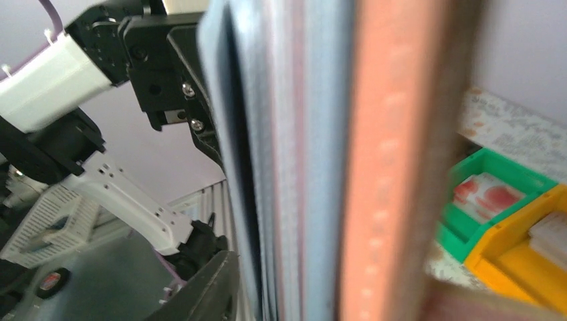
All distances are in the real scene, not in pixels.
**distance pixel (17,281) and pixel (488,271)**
about 78.5 inches

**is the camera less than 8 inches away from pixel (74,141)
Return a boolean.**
false

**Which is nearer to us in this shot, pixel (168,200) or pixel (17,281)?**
pixel (168,200)

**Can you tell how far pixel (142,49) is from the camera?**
about 5.4 inches

